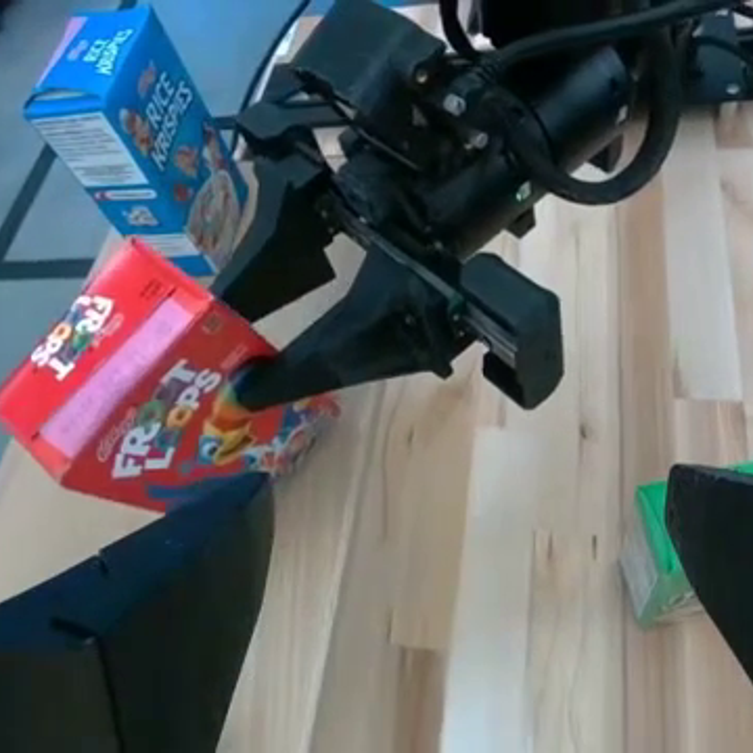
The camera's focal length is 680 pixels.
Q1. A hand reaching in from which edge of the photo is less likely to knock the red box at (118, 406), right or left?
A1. right

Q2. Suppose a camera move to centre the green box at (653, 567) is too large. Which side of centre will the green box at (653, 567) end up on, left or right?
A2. left

